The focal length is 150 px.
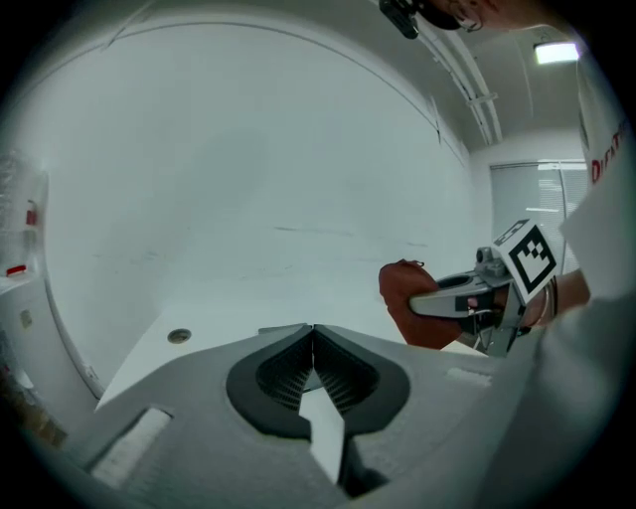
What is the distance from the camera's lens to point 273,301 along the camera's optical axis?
0.505 meters

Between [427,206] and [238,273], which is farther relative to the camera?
[427,206]

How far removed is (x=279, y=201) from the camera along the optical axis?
0.477 metres

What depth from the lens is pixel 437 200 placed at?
0.956 meters

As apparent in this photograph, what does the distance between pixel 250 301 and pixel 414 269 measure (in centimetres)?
47.9

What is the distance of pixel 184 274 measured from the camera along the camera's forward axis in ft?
1.219

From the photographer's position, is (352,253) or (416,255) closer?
(352,253)

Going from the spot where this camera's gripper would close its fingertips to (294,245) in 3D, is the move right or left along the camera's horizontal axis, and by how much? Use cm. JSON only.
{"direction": "left", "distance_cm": 8.5}

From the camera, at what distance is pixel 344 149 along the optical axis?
1.829 feet

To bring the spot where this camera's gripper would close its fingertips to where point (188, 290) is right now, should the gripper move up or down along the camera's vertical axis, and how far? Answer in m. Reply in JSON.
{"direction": "down", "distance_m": 0.068}

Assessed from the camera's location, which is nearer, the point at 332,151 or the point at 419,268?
the point at 419,268

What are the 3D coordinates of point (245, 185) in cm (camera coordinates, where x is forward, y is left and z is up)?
(42.4, 22.3, 21.1)

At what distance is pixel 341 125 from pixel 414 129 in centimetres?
72.2

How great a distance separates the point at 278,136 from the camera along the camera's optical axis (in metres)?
0.442

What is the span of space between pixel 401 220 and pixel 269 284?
29.29 inches

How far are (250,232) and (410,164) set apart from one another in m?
0.980

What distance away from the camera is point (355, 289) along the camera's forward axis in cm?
66.1

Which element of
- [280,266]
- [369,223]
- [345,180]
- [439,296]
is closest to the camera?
[439,296]

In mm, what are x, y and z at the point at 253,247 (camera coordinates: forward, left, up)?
(458, 201, 17)

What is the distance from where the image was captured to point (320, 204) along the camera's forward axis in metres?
0.540

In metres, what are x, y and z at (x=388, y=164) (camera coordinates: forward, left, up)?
(0.675, -0.372, 0.459)

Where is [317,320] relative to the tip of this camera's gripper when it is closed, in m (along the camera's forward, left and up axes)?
(0.481, 0.005, -0.231)

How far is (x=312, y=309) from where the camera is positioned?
1.890 ft

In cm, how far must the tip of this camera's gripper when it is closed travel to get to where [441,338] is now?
15.7

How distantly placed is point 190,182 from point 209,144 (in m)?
0.136

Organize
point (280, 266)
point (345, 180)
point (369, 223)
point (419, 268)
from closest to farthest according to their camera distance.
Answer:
point (419, 268)
point (280, 266)
point (345, 180)
point (369, 223)

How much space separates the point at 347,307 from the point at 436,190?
3.692 feet
